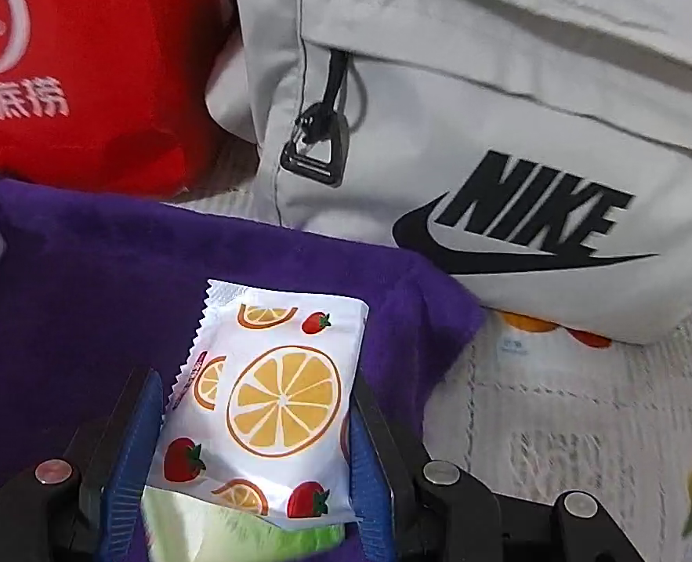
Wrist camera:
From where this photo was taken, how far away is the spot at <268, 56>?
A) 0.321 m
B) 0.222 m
B
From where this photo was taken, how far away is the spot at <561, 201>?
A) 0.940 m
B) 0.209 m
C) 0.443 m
B
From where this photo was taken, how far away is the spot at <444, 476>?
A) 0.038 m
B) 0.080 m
B
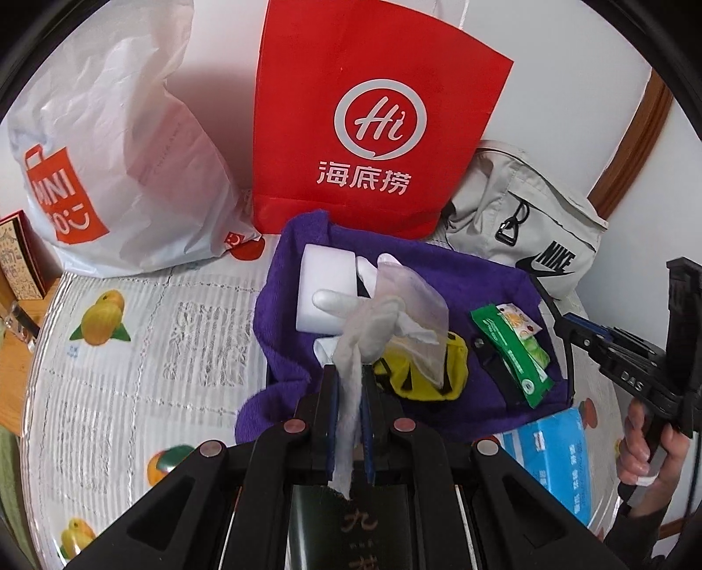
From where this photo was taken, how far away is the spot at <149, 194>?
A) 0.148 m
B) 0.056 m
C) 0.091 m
A
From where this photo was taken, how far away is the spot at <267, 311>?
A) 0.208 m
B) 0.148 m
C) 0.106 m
A
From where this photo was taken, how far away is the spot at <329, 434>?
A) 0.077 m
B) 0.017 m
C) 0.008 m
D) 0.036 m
A
